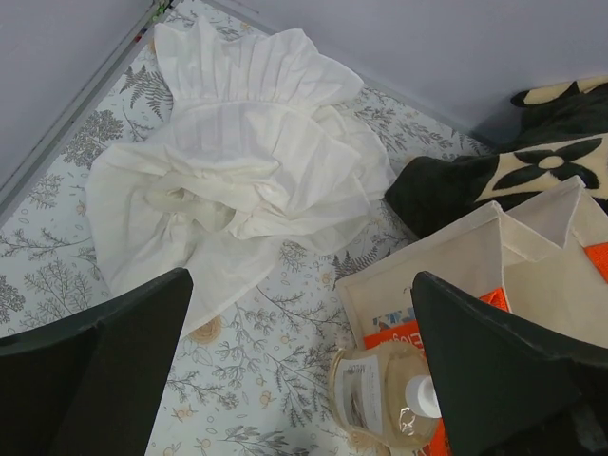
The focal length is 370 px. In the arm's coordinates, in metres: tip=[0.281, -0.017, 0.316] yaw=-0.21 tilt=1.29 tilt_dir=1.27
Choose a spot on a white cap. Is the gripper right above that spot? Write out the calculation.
White cap: pixel (421, 396)
Going straight down, the gripper lands at: (220, 348)
Error right in the picture ≈ 0.138 m
Error up in the picture ≈ -0.048 m
Picture right, in the arm's axes = (cos(yaw), sin(yaw)) = (cos(-0.21), sin(-0.21)) = (0.978, -0.208)
Picture up, in the arm's axes = (-sin(yaw), cos(yaw)) = (0.208, 0.978)
Move = error right · picture right + error up · picture up = 0.138 · (0.978, -0.208) + (-0.048) · (0.208, 0.978) = (0.125, -0.076) m
Goal = tip + move = (0.281, -0.017) + (0.125, -0.076) = (0.406, -0.093) m
Length of the move = √(0.125² + (-0.076)²) = 0.146 m
Lined up (within 0.02 m)? 0.146 ≥ 0.02, so no
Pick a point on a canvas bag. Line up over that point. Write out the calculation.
Canvas bag: pixel (537, 256)
Going straight down, the gripper lands at: (220, 348)
Error right in the picture ≈ 0.223 m
Error up in the picture ≈ 0.057 m
Picture right, in the arm's axes = (cos(yaw), sin(yaw)) = (cos(-0.21), sin(-0.21)) = (0.978, -0.208)
Picture up, in the arm's axes = (-sin(yaw), cos(yaw)) = (0.208, 0.978)
Move = error right · picture right + error up · picture up = 0.223 · (0.978, -0.208) + 0.057 · (0.208, 0.978) = (0.230, 0.009) m
Goal = tip + move = (0.281, -0.017) + (0.230, 0.009) = (0.511, -0.008) m
Length of the move = √(0.230² + 0.009²) = 0.230 m
Already lined up (within 0.02 m)? 0.230 ≥ 0.02, so no
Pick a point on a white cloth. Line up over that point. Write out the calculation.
White cloth: pixel (256, 165)
Going straight down, the gripper lands at: (220, 348)
Error right in the picture ≈ 0.015 m
Error up in the picture ≈ 0.191 m
Picture right, in the arm's axes = (cos(yaw), sin(yaw)) = (cos(-0.21), sin(-0.21)) = (0.978, -0.208)
Picture up, in the arm's axes = (-sin(yaw), cos(yaw)) = (0.208, 0.978)
Move = error right · picture right + error up · picture up = 0.015 · (0.978, -0.208) + 0.191 · (0.208, 0.978) = (0.054, 0.184) m
Goal = tip + move = (0.281, -0.017) + (0.054, 0.184) = (0.335, 0.167) m
Length of the move = √(0.054² + 0.184²) = 0.192 m
Already lined up (within 0.02 m)? 0.192 ≥ 0.02, so no
